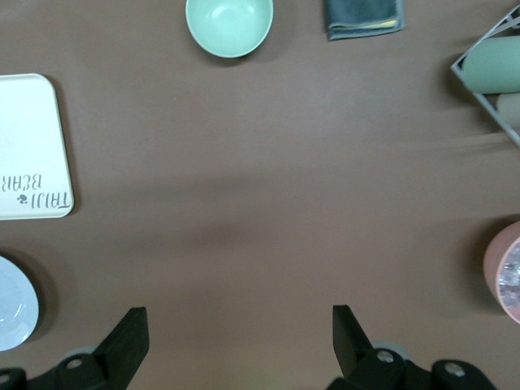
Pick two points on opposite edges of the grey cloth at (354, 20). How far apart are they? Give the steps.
Actual size ≈ 12.5 cm
Edge pixels: (326, 20), (403, 20)
Size in the image = 403 − 326 = 77 px
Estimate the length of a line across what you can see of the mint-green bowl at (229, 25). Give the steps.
Actual size ≈ 13.0 cm
Edge pixels: (188, 29), (270, 29)
Size in the image = 270 − 188 = 82 px
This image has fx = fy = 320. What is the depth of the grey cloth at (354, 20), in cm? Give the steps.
Depth = focal length × actual size ÷ size in the image = 320 × 12.5 ÷ 77 = 51.9 cm
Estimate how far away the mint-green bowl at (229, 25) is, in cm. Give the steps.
Depth = focal length × actual size ÷ size in the image = 320 × 13.0 ÷ 82 = 50.7 cm
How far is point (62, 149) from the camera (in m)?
0.585
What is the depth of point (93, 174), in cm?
59.6
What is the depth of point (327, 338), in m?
0.635
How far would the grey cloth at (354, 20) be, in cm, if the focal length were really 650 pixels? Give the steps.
Depth = focal length × actual size ÷ size in the image = 650 × 12.5 ÷ 77 = 105.5 cm
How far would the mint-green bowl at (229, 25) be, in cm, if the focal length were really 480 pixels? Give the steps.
Depth = focal length × actual size ÷ size in the image = 480 × 13.0 ÷ 82 = 76.1 cm
